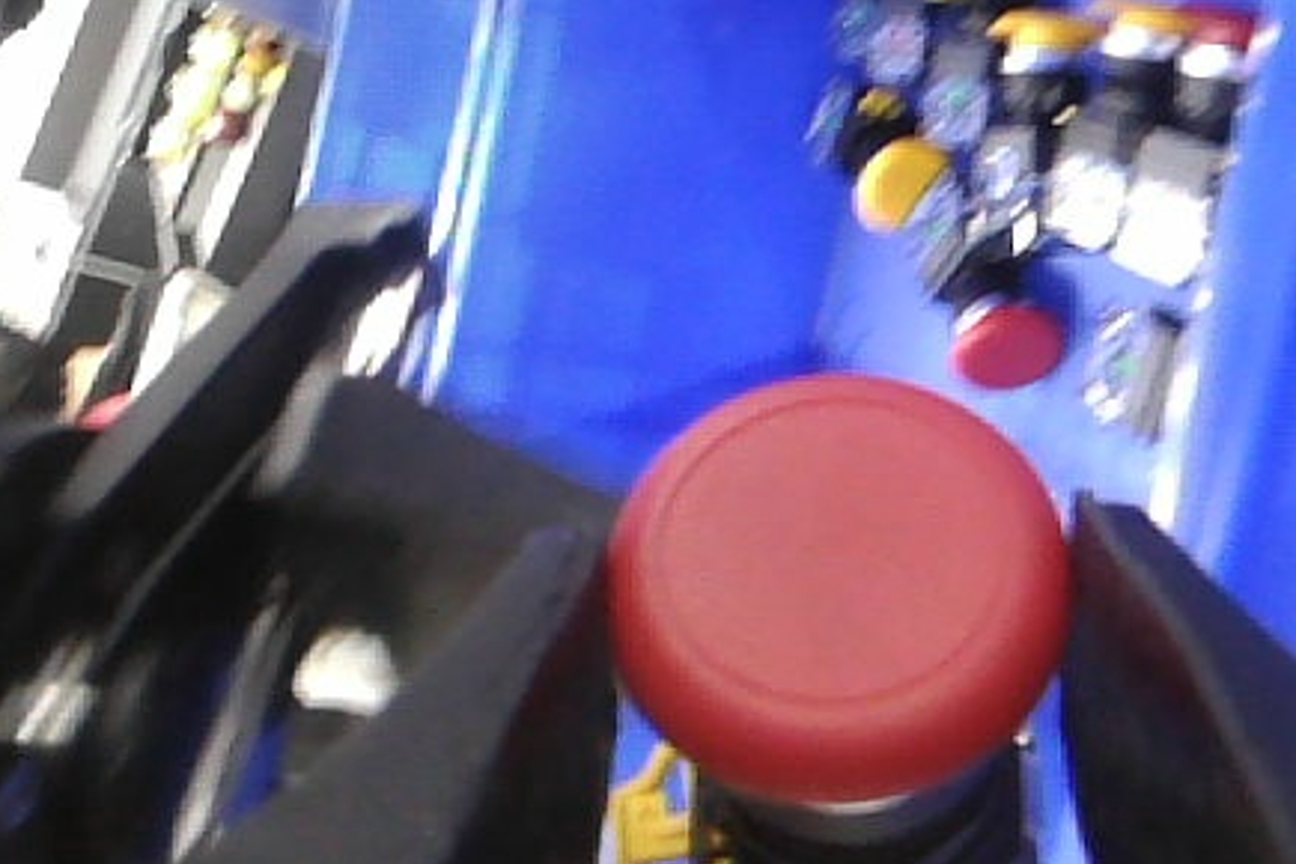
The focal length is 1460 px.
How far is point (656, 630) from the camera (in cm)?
10.5
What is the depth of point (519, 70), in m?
0.570
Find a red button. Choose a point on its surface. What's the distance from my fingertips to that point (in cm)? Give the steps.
Where the fingertips would meet: pixel (847, 628), depth ≈ 11.7 cm
Red button: pixel (841, 573), depth ≈ 10.7 cm
Forward = object depth - fingertip depth = 10.7 - 11.7 = -1.0 cm
Right of the fingertips ≈ -0.1 cm
Down from the fingertips ≈ -0.7 cm
Total distance = √(forward² + right² + down²) = √((-1.0)² + (-0.1)² + (-0.7)²) = 1.2 cm
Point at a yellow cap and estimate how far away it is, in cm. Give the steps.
Location: (910, 168)
Edge pixels: (862, 223), (925, 143)
Apparent span = √((925 - 862)² + (223 - 143)²) = 102 px
Real span ≈ 4.0 cm
Distance = focal length · real span / apparent span = 1460 · 4.0 / 102 = 57.3 cm
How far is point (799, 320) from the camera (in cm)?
62.4
